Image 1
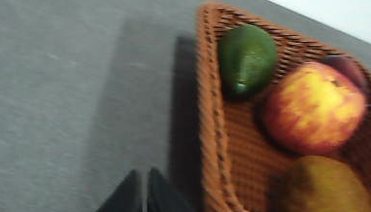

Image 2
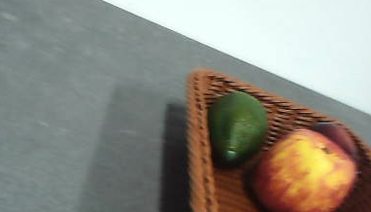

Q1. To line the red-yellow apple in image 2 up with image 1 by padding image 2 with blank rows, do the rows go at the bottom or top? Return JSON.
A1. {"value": "bottom"}

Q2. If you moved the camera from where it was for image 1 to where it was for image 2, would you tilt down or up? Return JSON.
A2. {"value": "up"}

